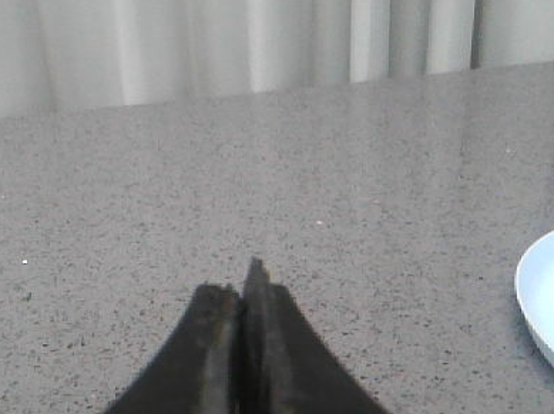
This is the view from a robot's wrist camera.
From the lens, the surface at <187, 202> is about 51.6 cm away.
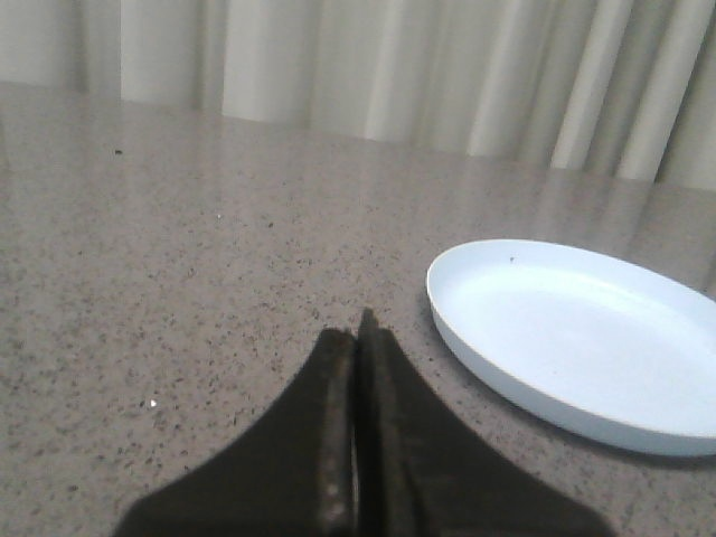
From the lens, the surface at <420, 255> is about 38.6 cm away.
